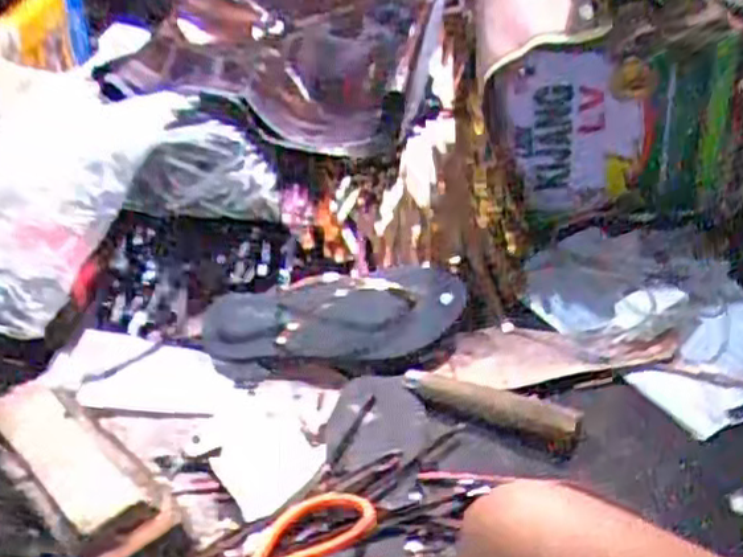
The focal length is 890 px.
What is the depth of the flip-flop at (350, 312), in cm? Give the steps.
Edge pixels: (199, 335), (466, 307)
Real size ≈ 25.7 cm
Size in the image = √((466 − 199)² + (335 − 307)²) = 268 px
Depth = focal length × real size / size in the image = 890 × 25.7 / 268 = 85.3 cm
